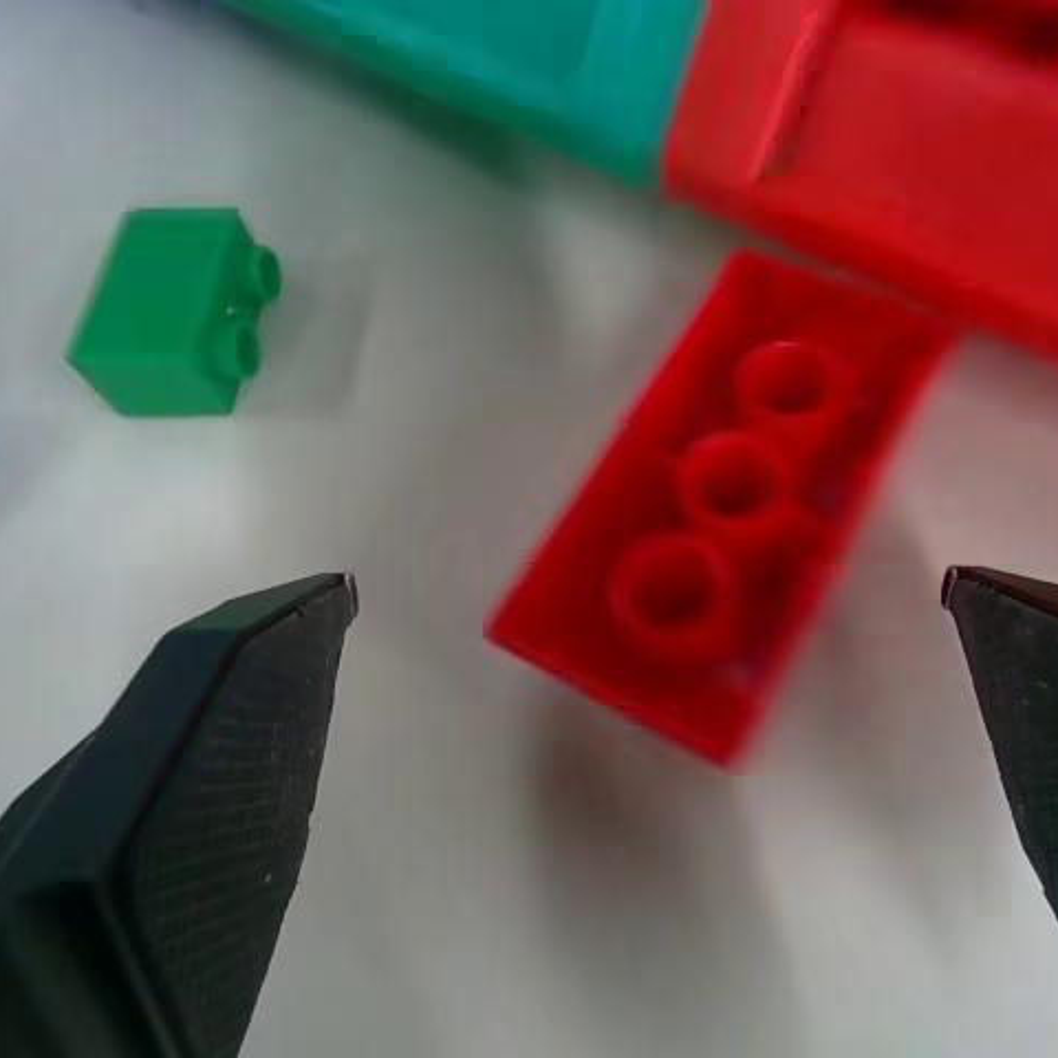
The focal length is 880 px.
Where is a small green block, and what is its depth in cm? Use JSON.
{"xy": [166, 342], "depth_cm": 13.6}
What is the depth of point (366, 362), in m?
0.152
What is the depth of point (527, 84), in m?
0.131
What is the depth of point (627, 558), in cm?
10.7
